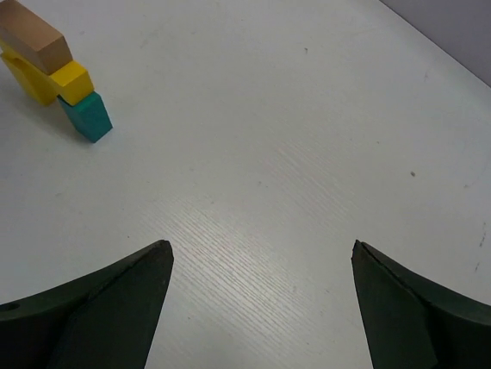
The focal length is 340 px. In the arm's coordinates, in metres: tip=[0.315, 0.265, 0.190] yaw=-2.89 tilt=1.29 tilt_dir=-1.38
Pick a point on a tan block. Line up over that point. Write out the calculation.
Tan block: pixel (23, 30)
Spot straight below the gripper: (227, 302)
Offset right in the image: about -0.167 m
Offset up in the image: about 0.172 m
Image right, in the arm's axes = (cos(yaw), sin(yaw)) = (cos(-2.89), sin(-2.89)) = (-0.969, -0.249)
Image up, in the arm's axes = (-sin(yaw), cos(yaw)) = (0.249, -0.969)
Move = offset right * image right + offset up * image up = -0.167 * (-0.969, -0.249) + 0.172 * (0.249, -0.969) = (0.205, -0.125) m
Target = tip + move = (0.315, 0.265) + (0.205, -0.125) = (0.520, 0.140) m
Length of the move = sqrt(0.205^2 + (-0.125)^2) = 0.240 m
Lined up to begin with (within 0.02 m)? 0.240 >= 0.02, so no
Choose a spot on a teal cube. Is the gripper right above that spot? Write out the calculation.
Teal cube: pixel (89, 116)
Spot straight below the gripper: (227, 302)
Offset right in the image: about -0.136 m
Offset up in the image: about 0.150 m
Image right, in the arm's axes = (cos(yaw), sin(yaw)) = (cos(-2.89), sin(-2.89)) = (-0.969, -0.249)
Image up, in the arm's axes = (-sin(yaw), cos(yaw)) = (0.249, -0.969)
Move = offset right * image right + offset up * image up = -0.136 * (-0.969, -0.249) + 0.150 * (0.249, -0.969) = (0.169, -0.111) m
Target = tip + move = (0.315, 0.265) + (0.169, -0.111) = (0.484, 0.154) m
Length of the move = sqrt(0.169^2 + (-0.111)^2) = 0.202 m
Lined up (within 0.02 m)? 0.202 >= 0.02, so no
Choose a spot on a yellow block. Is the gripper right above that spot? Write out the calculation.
Yellow block: pixel (37, 88)
Spot straight below the gripper: (227, 302)
Offset right in the image: about -0.189 m
Offset up in the image: about 0.181 m
Image right, in the arm's axes = (cos(yaw), sin(yaw)) = (cos(-2.89), sin(-2.89)) = (-0.969, -0.249)
Image up, in the arm's axes = (-sin(yaw), cos(yaw)) = (0.249, -0.969)
Move = offset right * image right + offset up * image up = -0.189 * (-0.969, -0.249) + 0.181 * (0.249, -0.969) = (0.228, -0.128) m
Target = tip + move = (0.315, 0.265) + (0.228, -0.128) = (0.543, 0.137) m
Length of the move = sqrt(0.228^2 + (-0.128)^2) = 0.261 m
Lined up (within 0.02 m)? 0.261 >= 0.02, so no
